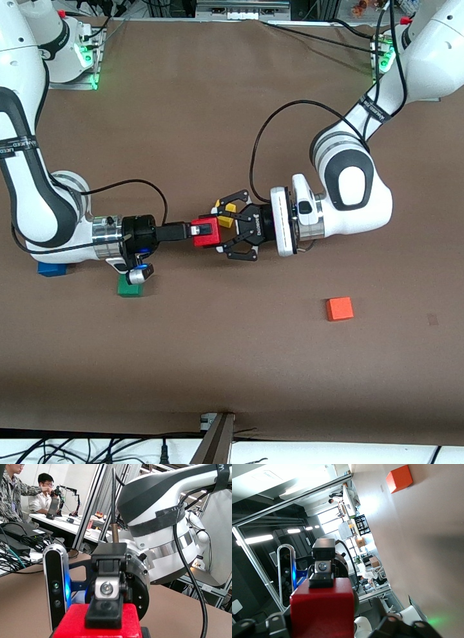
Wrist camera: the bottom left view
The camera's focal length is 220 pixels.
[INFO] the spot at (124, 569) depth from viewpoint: 16.3 cm
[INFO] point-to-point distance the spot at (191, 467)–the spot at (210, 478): 3.8 cm
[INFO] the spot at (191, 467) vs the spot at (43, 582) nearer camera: the spot at (191, 467)
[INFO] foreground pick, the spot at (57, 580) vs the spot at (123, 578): the spot at (123, 578)
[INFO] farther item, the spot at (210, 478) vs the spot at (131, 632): the spot at (210, 478)
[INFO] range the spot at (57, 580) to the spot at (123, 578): 8.9 cm
